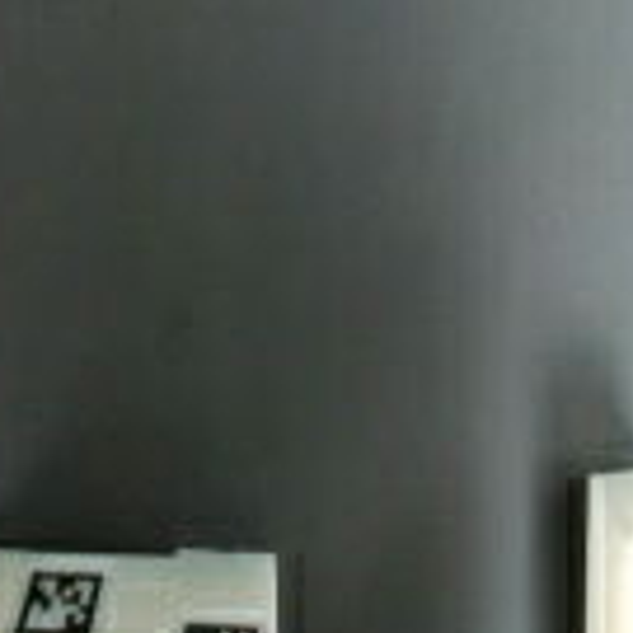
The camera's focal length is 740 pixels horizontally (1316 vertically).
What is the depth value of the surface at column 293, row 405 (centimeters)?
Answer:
22.0
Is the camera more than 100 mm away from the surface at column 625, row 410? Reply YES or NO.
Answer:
YES
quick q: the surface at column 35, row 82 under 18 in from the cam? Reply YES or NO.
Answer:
YES
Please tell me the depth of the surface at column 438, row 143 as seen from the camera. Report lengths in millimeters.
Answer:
213
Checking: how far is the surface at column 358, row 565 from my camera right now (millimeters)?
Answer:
228
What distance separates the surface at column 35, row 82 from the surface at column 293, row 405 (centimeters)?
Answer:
8.8
